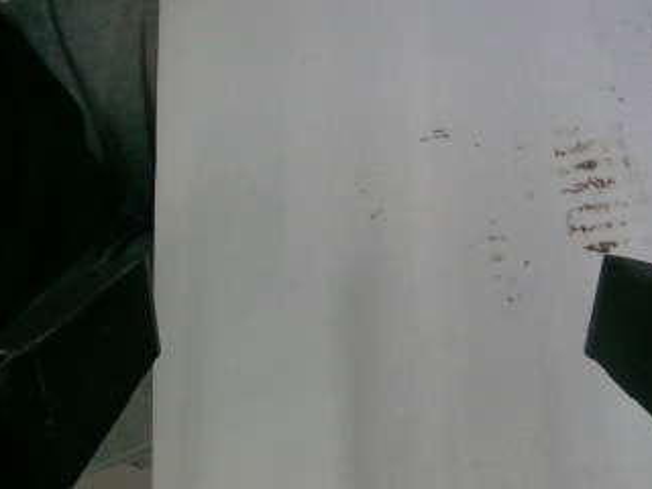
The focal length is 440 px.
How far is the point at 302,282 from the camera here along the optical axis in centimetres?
23.2

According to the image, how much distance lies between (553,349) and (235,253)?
0.169 meters

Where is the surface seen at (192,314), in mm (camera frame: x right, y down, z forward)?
(-70, 37, 232)

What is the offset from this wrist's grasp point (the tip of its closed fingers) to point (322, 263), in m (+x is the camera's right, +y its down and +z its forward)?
(-0.011, 0.004, 0.122)

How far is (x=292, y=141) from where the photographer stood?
0.815 feet

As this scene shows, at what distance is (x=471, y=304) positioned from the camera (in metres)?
0.225

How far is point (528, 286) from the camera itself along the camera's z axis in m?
0.226

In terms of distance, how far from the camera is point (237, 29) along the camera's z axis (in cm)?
26.5

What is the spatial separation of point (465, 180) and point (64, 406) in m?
0.215

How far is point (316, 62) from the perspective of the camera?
10.14 inches

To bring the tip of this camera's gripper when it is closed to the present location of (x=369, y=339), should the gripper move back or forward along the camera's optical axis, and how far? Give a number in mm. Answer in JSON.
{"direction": "forward", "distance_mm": 112}

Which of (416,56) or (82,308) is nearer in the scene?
(82,308)

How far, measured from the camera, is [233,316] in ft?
0.756

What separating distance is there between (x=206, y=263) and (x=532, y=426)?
0.183 meters

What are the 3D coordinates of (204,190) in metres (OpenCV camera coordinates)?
(-0.067, -0.030, 0.245)

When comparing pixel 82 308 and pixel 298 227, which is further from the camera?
pixel 298 227

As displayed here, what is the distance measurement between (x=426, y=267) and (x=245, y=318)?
98mm

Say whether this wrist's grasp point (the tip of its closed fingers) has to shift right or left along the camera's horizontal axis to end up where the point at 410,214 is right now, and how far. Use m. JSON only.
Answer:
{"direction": "right", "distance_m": 0.035}

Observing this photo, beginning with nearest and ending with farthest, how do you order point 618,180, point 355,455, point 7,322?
point 355,455 < point 618,180 < point 7,322

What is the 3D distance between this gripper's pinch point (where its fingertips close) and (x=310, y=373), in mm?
126

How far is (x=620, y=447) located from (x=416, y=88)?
21.0 centimetres

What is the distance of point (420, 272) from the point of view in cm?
23.0

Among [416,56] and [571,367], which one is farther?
[416,56]

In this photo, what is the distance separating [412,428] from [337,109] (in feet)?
0.572

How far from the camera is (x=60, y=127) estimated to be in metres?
0.329

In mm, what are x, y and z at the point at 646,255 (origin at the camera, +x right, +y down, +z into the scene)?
(166, 6, 225)

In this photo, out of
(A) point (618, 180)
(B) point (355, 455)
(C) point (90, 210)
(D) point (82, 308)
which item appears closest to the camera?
(D) point (82, 308)
